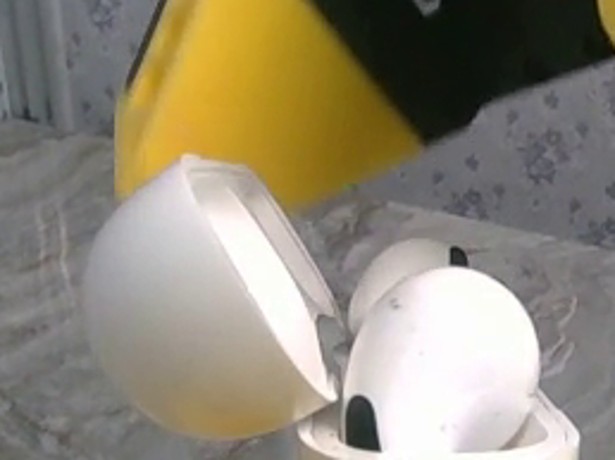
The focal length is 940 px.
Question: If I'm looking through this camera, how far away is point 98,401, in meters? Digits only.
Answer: 0.516

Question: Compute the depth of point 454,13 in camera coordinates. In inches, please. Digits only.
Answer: 7.4

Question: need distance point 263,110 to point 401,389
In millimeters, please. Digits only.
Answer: 104

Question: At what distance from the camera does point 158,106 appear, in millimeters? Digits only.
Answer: 157

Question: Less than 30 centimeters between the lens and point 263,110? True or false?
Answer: true

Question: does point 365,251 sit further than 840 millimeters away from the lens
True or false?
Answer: false

